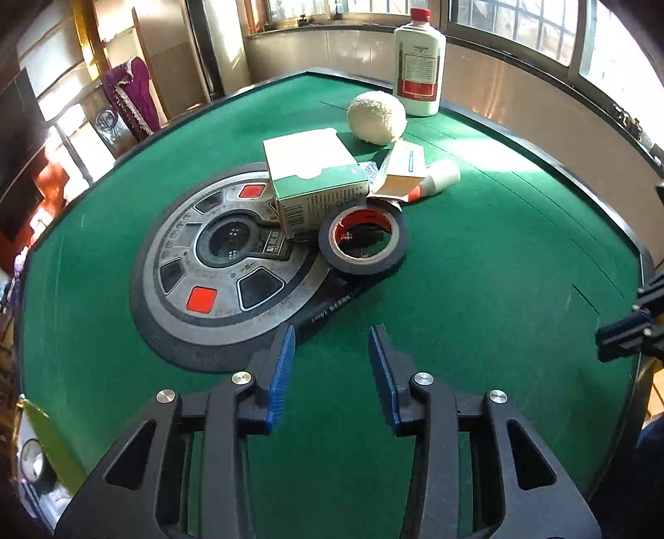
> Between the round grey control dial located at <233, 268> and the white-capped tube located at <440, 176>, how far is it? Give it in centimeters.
20.0 cm
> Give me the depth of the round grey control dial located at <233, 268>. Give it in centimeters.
19.4 cm
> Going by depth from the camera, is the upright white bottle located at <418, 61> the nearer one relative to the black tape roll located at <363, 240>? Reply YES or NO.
NO
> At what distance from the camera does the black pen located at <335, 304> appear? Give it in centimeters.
17.3 cm
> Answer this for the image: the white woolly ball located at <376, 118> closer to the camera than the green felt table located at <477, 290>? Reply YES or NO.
NO
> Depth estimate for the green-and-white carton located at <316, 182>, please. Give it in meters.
0.176 m
